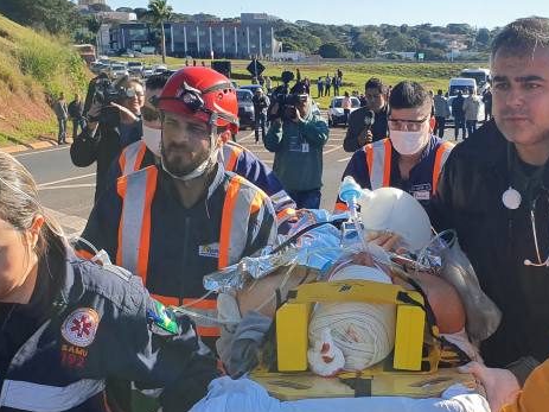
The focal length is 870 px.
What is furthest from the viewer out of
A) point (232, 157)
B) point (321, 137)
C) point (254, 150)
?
point (254, 150)

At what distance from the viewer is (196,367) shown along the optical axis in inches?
110

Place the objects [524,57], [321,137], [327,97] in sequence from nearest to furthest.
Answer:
1. [524,57]
2. [321,137]
3. [327,97]

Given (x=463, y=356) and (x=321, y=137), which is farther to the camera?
(x=321, y=137)

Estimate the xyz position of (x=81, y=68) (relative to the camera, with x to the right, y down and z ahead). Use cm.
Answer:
(-979, -696, 4768)

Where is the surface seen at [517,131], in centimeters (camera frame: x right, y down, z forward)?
(82, -25, 288)

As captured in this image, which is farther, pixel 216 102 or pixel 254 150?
pixel 254 150

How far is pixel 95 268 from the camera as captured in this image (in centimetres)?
264

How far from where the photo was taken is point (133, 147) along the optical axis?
5.37 meters

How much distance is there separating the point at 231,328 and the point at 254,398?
706 millimetres

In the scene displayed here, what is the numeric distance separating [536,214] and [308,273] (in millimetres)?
803

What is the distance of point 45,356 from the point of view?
240 cm

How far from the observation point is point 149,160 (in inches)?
213

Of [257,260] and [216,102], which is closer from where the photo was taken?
[257,260]

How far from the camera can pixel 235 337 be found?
284 centimetres

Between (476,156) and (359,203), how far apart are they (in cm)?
47

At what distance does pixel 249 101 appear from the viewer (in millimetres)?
26255

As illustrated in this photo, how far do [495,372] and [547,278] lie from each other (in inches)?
21.2

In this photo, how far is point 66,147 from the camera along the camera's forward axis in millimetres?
29794

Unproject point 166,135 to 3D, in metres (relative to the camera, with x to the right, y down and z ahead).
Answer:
(-0.44, -0.29, 3.81)

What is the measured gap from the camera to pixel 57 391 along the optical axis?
7.89ft

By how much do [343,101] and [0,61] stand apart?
14127 mm

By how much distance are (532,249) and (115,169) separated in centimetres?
255
